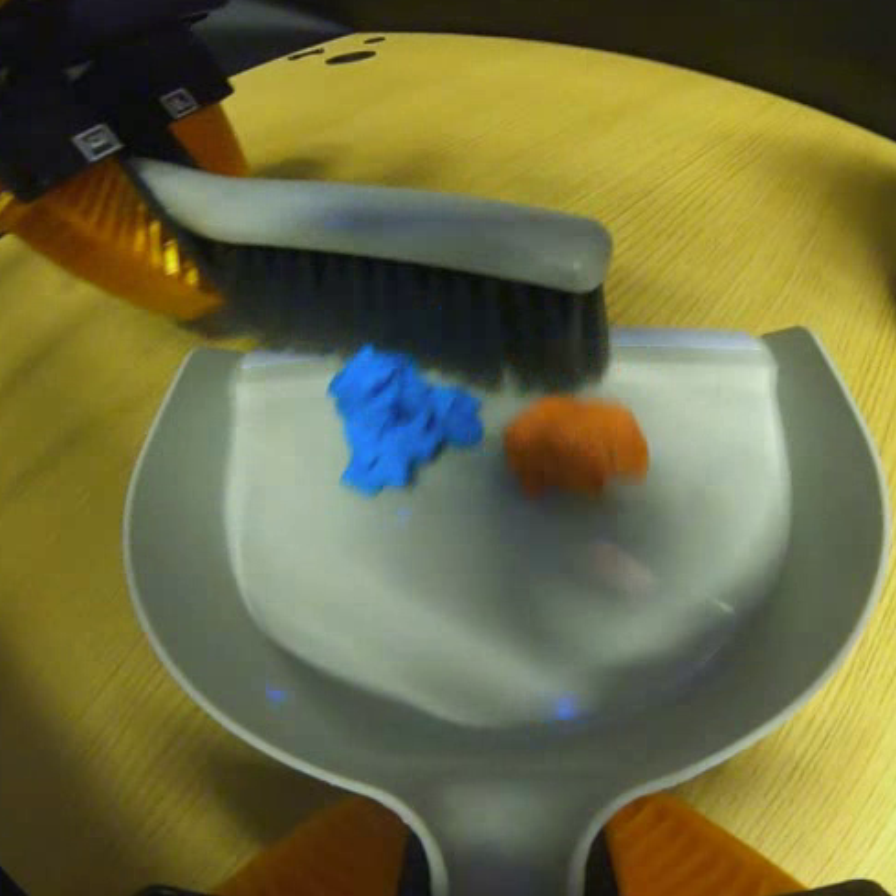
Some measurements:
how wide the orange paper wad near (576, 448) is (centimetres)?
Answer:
4.1
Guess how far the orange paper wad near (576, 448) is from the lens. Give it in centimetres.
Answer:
15.8
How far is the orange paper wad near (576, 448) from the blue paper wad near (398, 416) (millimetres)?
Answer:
53
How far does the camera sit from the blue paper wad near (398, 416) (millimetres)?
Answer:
169
